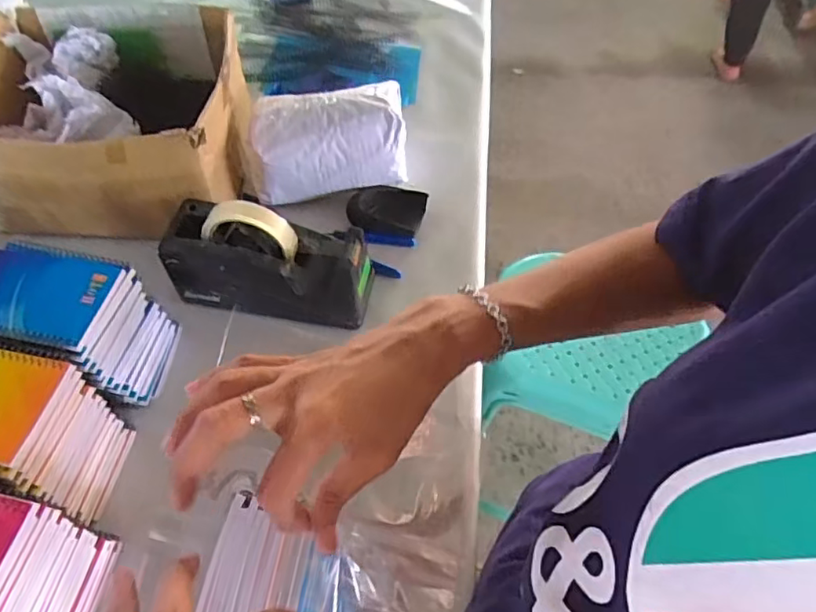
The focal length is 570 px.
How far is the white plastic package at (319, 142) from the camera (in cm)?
69.7
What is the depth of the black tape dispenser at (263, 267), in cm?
59.0
